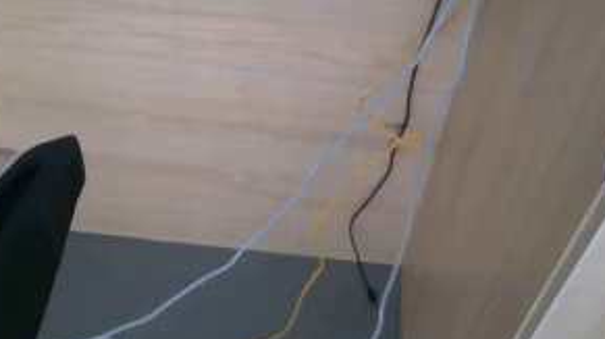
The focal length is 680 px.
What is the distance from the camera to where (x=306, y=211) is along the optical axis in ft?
3.948

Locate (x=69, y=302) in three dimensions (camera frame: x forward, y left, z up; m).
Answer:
(1.191, 0.400, -0.231)

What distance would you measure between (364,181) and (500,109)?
1.340 feet

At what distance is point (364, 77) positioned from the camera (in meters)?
1.001

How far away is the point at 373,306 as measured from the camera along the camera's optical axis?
121.2cm

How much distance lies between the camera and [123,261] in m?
1.245

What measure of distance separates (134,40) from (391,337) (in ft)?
2.096

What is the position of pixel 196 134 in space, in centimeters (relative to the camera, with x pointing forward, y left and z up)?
(110.2, 16.7, 5.3)

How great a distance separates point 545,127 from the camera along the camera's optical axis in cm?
61.8

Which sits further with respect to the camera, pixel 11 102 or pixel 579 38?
pixel 11 102

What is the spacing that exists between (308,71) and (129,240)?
0.502 m

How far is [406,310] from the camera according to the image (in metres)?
1.158

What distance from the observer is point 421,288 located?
106.1cm

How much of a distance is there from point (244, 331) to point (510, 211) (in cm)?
61.3

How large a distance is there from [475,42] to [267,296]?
0.575 metres

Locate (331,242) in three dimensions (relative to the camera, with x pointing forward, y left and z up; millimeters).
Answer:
(1256, -53, -134)

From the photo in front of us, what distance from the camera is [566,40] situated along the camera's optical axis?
595 mm

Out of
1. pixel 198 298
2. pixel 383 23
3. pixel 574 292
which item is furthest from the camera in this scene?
pixel 198 298

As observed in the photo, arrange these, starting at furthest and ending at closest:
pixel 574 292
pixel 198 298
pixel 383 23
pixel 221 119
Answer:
pixel 198 298, pixel 221 119, pixel 383 23, pixel 574 292

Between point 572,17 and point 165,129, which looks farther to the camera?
point 165,129

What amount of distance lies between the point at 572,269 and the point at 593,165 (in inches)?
3.20

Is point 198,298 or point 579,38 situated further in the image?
point 198,298

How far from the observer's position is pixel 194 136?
3.628 ft
